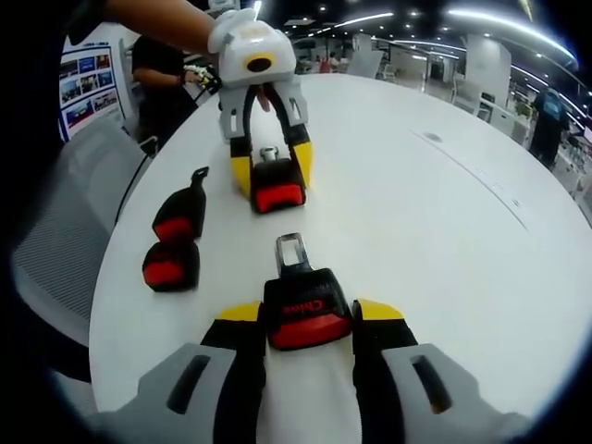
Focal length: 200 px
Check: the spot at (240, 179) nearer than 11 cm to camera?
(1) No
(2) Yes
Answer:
(1) No
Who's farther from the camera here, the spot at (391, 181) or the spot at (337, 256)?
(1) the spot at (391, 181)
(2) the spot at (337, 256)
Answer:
(1) the spot at (391, 181)
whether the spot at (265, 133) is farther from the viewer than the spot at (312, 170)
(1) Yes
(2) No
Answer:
(1) Yes
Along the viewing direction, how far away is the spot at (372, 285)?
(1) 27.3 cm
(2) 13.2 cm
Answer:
(2) 13.2 cm
